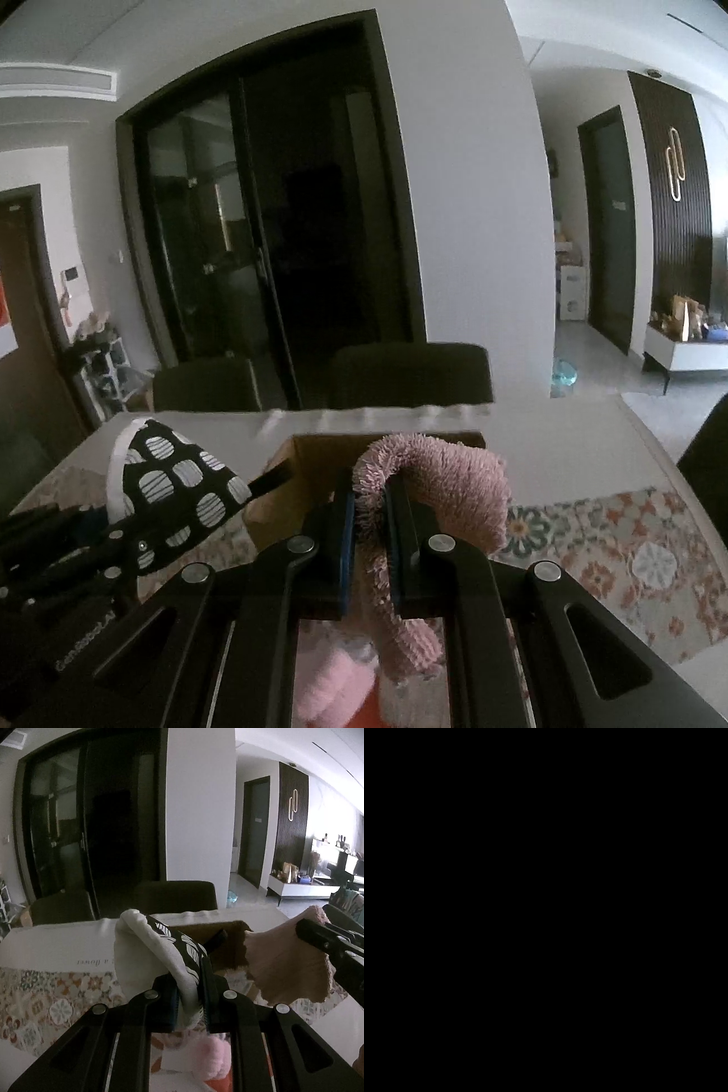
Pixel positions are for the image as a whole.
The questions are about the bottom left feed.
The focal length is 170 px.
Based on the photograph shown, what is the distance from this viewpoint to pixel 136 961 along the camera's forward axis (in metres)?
0.118

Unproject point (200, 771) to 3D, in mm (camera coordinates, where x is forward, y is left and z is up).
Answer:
(1078, -133, 1150)

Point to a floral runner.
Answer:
[38,993]

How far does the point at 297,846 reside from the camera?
2.297 metres

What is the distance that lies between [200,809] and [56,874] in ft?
4.948

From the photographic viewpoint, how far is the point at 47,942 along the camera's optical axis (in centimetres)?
53.8

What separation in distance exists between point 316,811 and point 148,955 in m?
3.499

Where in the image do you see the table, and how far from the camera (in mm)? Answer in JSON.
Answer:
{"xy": [52, 935], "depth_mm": 583}

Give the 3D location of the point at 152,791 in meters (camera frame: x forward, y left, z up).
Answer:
(1.218, 0.261, 1.022)

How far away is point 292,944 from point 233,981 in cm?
16.7

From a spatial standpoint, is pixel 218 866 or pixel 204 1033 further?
pixel 218 866

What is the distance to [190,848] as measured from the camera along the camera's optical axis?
1416mm

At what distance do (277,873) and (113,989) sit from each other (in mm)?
2652

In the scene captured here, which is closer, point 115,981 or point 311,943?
point 311,943

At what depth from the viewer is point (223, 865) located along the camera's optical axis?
1538mm

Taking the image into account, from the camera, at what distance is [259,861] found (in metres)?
2.890

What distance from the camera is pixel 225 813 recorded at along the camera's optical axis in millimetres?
1297

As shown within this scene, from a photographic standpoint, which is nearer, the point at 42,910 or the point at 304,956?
the point at 304,956

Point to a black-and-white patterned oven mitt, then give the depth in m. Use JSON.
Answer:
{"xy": [152, 949], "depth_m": 0.097}

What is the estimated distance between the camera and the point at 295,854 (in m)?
2.366
